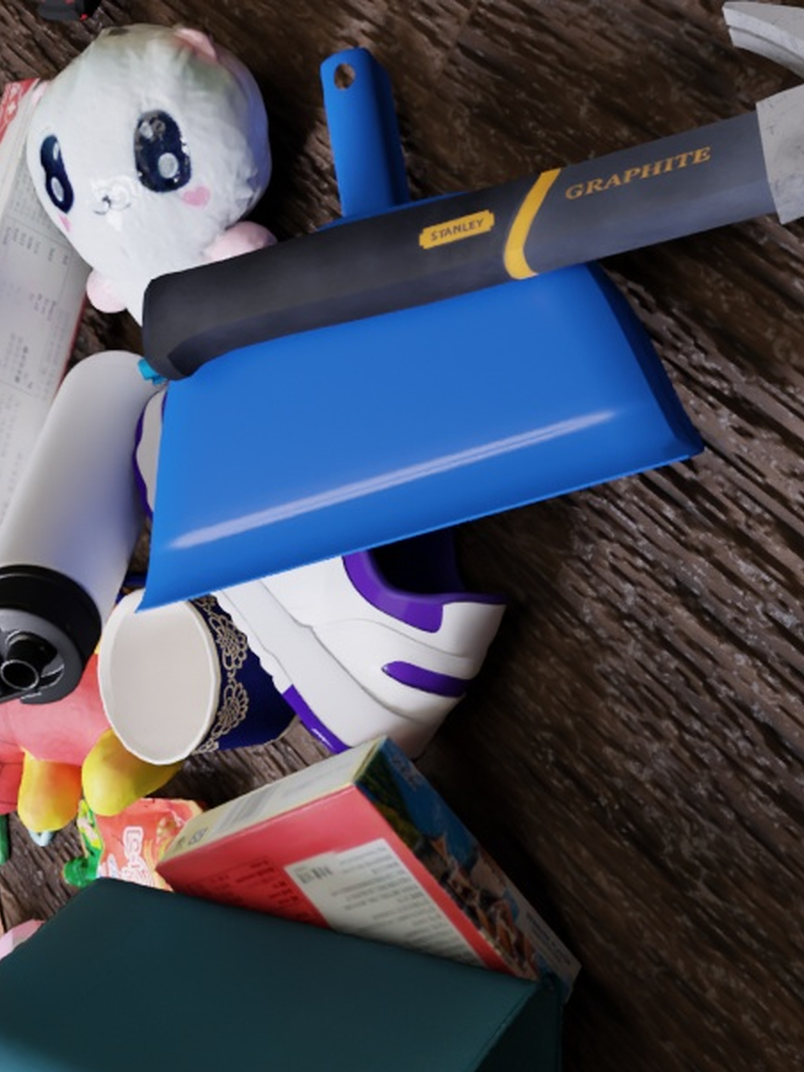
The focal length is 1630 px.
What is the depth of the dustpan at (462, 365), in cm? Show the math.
Edge pixels: (161, 444), (703, 444)
True size parallel to the image plane ≈ 23.7 cm
Size in pixels = 703 - 161 = 542 px
Distance from the camera = focal length * true size / size in pixels = 1630 * 23.7 / 542 = 71.3 cm
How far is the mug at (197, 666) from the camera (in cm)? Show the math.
Edge pixels: (105, 713), (294, 713)
True size parallel to the image plane ≈ 9.6 cm
Size in pixels = 294 - 105 = 189 px
Distance from the camera = focal length * true size / size in pixels = 1630 * 9.6 / 189 = 82.8 cm
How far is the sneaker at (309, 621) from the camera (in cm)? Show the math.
Edge pixels: (136, 452), (498, 633)
True size parallel to the image plane ≈ 19.1 cm
Size in pixels = sqrt((498 - 136)^2 + (633 - 452)^2) = 405 px
Distance from the camera = focal length * true size / size in pixels = 1630 * 19.1 / 405 = 76.9 cm
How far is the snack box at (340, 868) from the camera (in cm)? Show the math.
Edge pixels: (160, 857), (579, 967)
True size parallel to the image plane ≈ 19.8 cm
Size in pixels = sqrt((579 - 160)^2 + (967 - 857)^2) = 433 px
Distance from the camera = focal length * true size / size in pixels = 1630 * 19.8 / 433 = 74.5 cm
